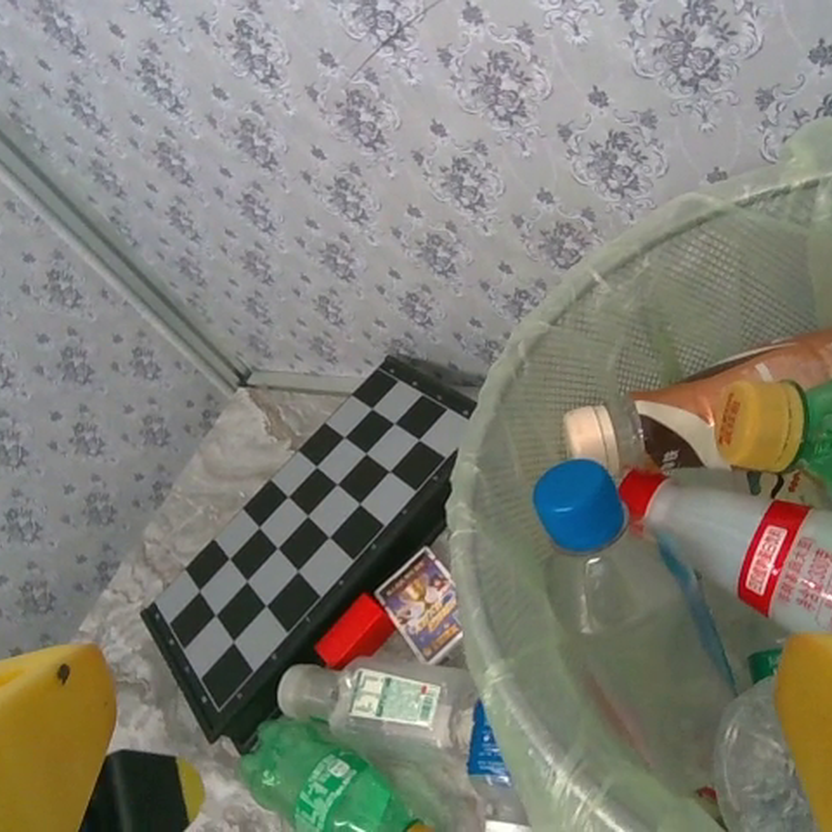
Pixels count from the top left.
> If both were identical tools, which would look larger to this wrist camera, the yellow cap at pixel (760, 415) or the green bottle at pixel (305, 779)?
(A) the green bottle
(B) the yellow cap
B
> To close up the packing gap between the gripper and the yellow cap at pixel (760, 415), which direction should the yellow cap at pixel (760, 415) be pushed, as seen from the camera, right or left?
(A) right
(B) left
B
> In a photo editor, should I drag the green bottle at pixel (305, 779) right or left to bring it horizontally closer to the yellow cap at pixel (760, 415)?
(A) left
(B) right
B
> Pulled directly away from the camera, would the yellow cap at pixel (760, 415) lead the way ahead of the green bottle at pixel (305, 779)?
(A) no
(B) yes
A
